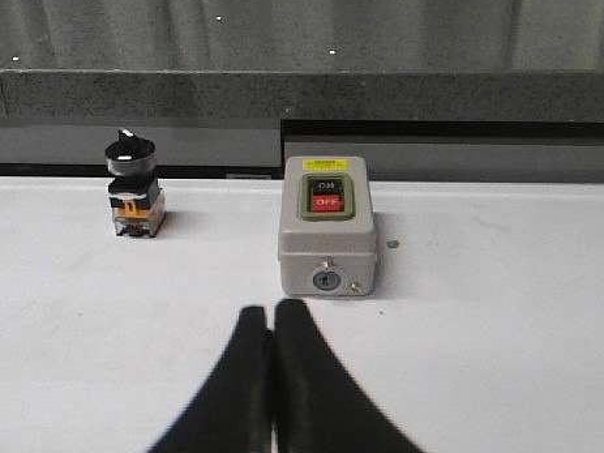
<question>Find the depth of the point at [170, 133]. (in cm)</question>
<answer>52.5 centimeters</answer>
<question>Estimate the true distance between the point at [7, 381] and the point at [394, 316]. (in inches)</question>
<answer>8.6 inches</answer>
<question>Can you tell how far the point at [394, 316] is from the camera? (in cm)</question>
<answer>38.8 centimeters</answer>
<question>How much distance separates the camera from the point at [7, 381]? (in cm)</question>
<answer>34.3 centimeters</answer>
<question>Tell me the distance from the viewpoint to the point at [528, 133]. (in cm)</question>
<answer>51.5 centimeters</answer>
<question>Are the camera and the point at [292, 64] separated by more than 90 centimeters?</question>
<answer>no</answer>
